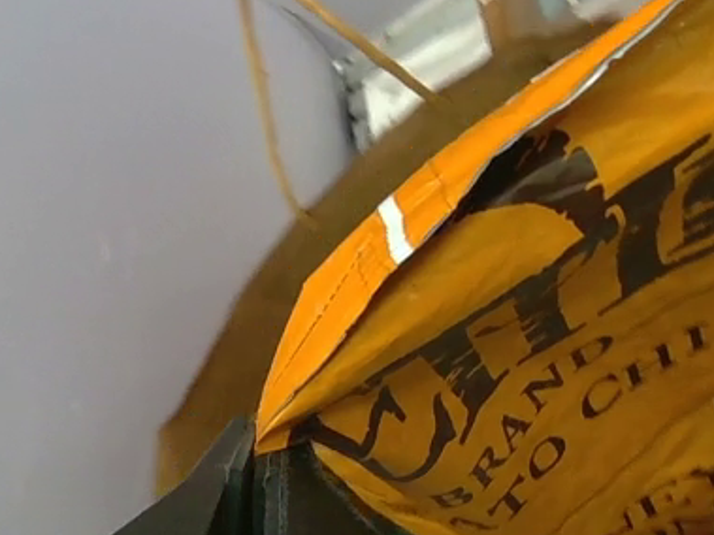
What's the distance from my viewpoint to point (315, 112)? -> I'd say 620 mm.
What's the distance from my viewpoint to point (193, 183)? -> Looks like 478 mm.
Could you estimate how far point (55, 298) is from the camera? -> It's 371 mm away.
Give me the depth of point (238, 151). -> That's 525 mm.
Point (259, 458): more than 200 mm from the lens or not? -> no
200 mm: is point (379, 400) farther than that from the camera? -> no
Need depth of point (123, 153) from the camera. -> Point (123, 153) sits about 441 mm away.
